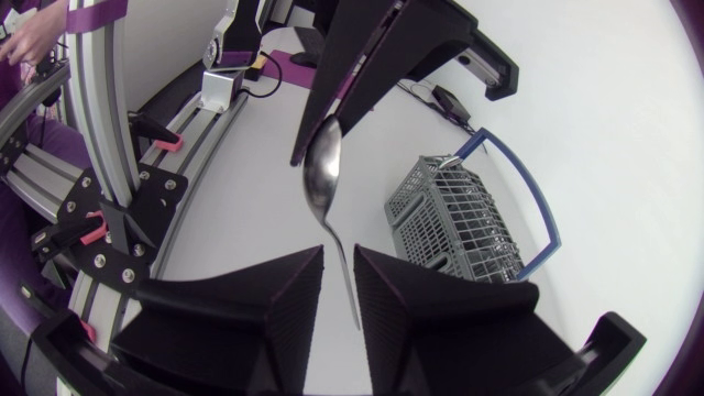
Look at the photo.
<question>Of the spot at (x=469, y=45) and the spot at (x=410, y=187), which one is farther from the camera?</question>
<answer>The spot at (x=410, y=187).</answer>
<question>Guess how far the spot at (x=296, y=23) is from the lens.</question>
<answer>About 356.5 cm.</answer>
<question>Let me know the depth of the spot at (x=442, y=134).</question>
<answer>About 82.1 cm.</answer>
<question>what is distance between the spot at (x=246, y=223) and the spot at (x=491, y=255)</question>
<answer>About 31.7 cm.</answer>
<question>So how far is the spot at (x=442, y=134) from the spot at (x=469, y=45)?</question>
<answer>About 80.9 cm.</answer>
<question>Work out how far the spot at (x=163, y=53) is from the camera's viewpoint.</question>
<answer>About 125.6 cm.</answer>
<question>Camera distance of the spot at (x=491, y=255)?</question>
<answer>About 26.5 cm.</answer>
